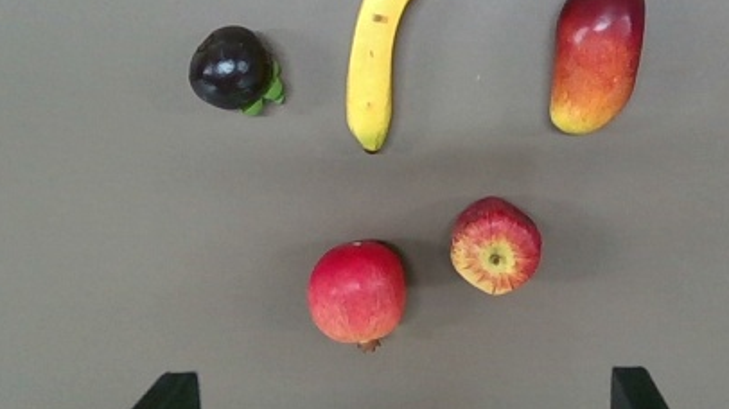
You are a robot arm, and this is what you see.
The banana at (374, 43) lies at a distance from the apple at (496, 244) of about 0.173 m.
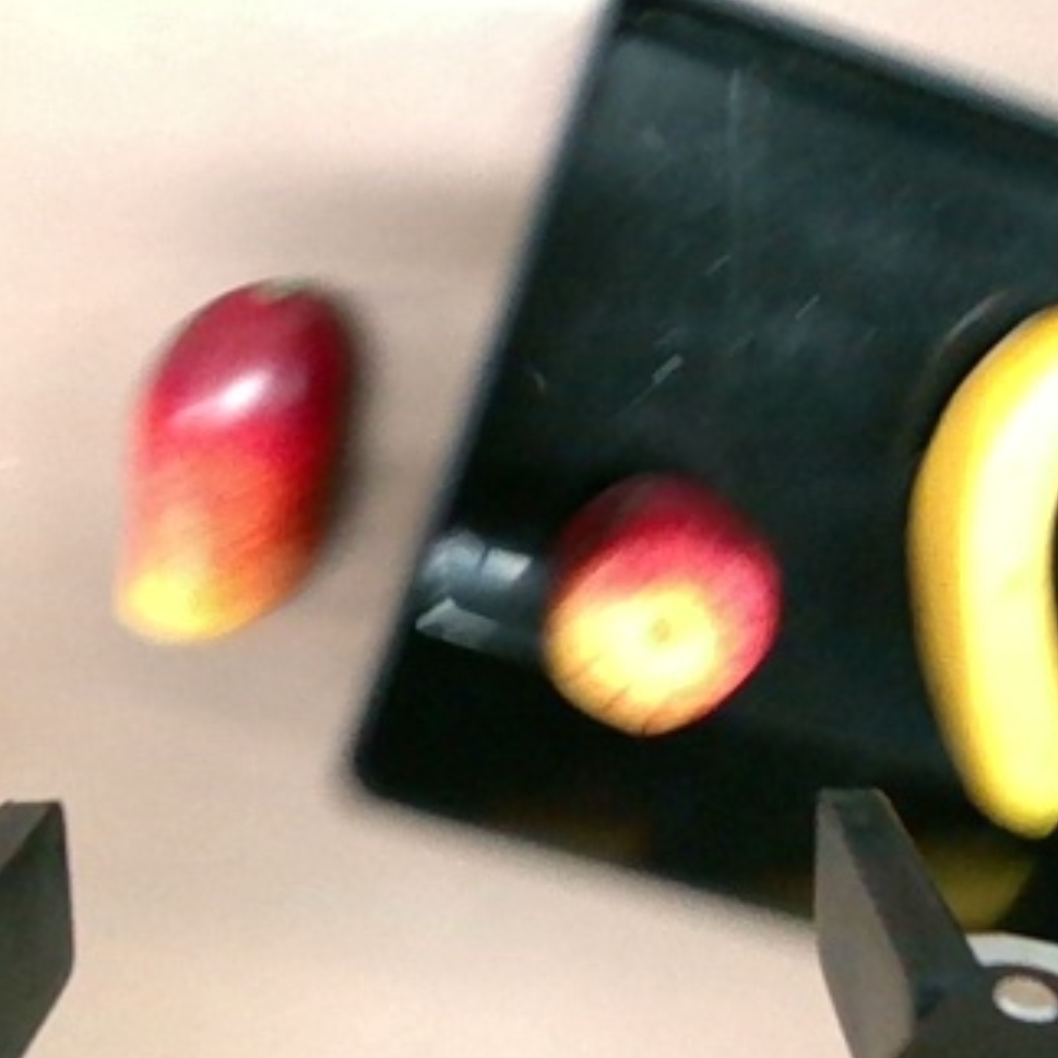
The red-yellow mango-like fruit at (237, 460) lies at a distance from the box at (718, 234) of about 0.166 m.
